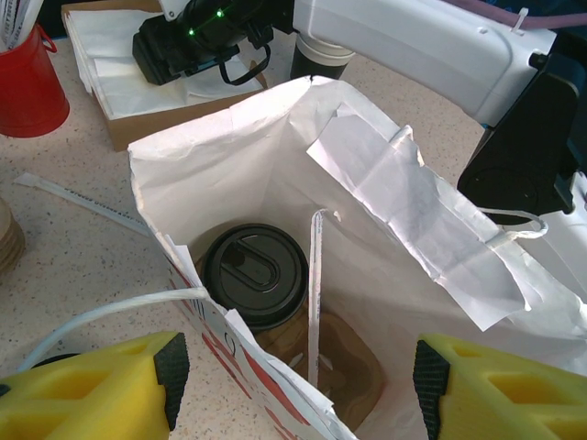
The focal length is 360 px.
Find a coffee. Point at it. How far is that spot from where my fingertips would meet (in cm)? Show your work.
Where the fingertips would meet: at (298, 350), depth ≈ 9.3 cm
Coffee: at (255, 273), depth ≈ 28.6 cm
Ahead = object depth − fingertip depth = 28.6 − 9.3 = 19.3 cm
Right of the fingertips ≈ -3.2 cm
Down from the fingertips ≈ 0.9 cm
Distance = √(ahead² + right² + down²) = √(19.3² + (-3.2)² + 0.9²) = 19.6 cm
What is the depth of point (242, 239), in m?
0.295
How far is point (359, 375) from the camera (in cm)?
35.2
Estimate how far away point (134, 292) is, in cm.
37.2
